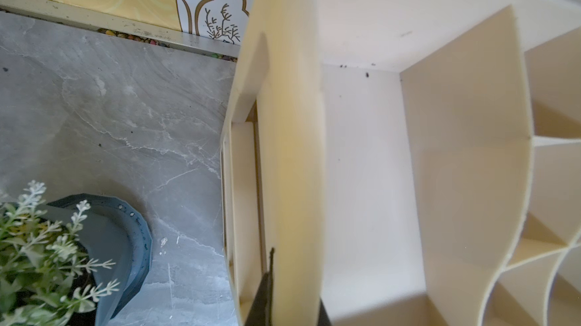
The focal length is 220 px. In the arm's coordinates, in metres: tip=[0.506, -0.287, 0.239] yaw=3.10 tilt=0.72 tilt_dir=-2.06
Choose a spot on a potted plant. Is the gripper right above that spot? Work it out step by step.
Potted plant: pixel (43, 294)
Where the gripper would land: (225, 226)
Error right in the picture ~ -0.114 m
Error up in the picture ~ -0.015 m
Picture right, in the arm's axes = (cos(yaw), sin(yaw)) = (cos(3.10), sin(3.10)) = (-0.999, 0.042)
Picture up, in the arm's axes = (-sin(yaw), cos(yaw)) = (-0.042, -0.999)
Move = error right * picture right + error up * picture up = -0.114 * (-0.999, 0.042) + (-0.015) * (-0.042, -0.999) = (0.115, 0.010) m
New position = tip + move = (0.506, -0.287) + (0.115, 0.010) = (0.621, -0.277) m
Length of the move = sqrt(0.115**2 + 0.010**2) = 0.115 m
Lined up (within 0.02 m)? 0.115 >= 0.02, so no
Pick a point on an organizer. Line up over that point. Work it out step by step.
Organizer: pixel (404, 195)
Where the gripper would land: (225, 226)
Error right in the picture ~ 0.101 m
Error up in the picture ~ 0.036 m
Picture right, in the arm's axes = (cos(yaw), sin(yaw)) = (cos(3.10), sin(3.10)) = (-0.999, 0.042)
Picture up, in the arm's axes = (-sin(yaw), cos(yaw)) = (-0.042, -0.999)
Move = error right * picture right + error up * picture up = 0.101 * (-0.999, 0.042) + 0.036 * (-0.042, -0.999) = (-0.102, -0.032) m
New position = tip + move = (0.506, -0.287) + (-0.102, -0.032) = (0.404, -0.319) m
Length of the move = sqrt((-0.102)**2 + (-0.032)**2) = 0.107 m
Lined up to begin with (within 0.02 m)? 0.107 >= 0.02, so no
